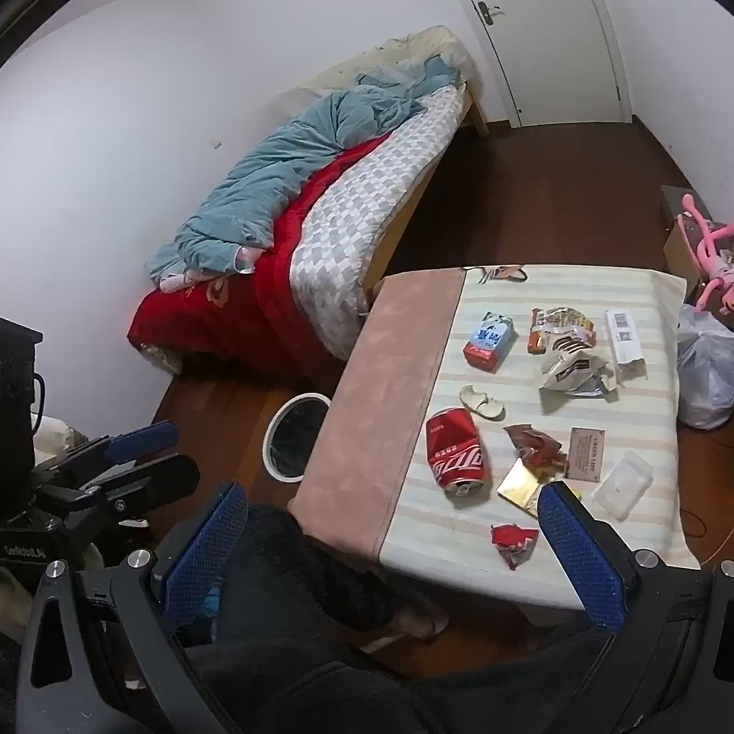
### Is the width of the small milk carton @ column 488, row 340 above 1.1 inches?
yes

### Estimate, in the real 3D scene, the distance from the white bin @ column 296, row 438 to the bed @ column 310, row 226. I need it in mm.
680 millimetres

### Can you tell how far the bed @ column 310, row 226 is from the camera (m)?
1.047 metres

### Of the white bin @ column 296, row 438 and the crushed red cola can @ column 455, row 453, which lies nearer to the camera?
the crushed red cola can

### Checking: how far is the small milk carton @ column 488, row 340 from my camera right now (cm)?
53.1 centimetres

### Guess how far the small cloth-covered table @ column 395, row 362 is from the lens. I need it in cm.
63.3 centimetres

